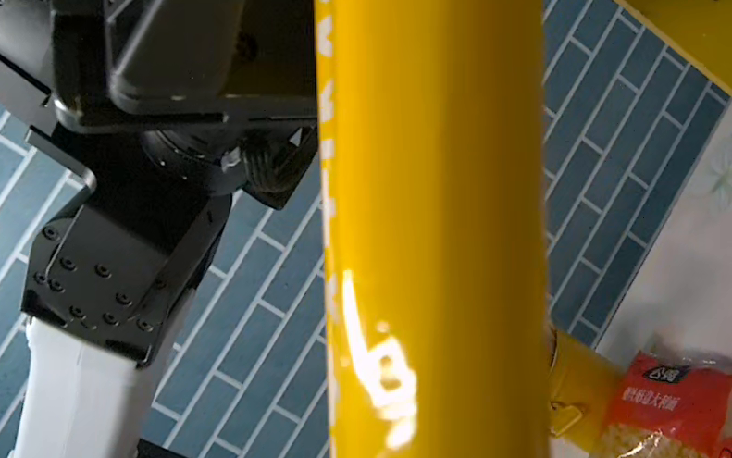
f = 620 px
> Distance, point 258,377 to point 516,42, in inches? Return JSON.
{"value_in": 30.3}
> Distance, point 32,19 to point 6,258, in inches? Return JSON.
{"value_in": 24.0}
> Distance, point 226,184 to point 632,288, in inches? Return JSON.
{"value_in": 24.7}
> Let me know the depth of point 32,19. (in inches) Return JSON.
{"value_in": 7.9}
> I need to know if point 130,274 is closer than 6.1 inches to the camera. Return JSON.
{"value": false}
> For point 226,184 and point 632,288, whose distance to the camera is larger? Return JSON.
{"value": "point 632,288"}
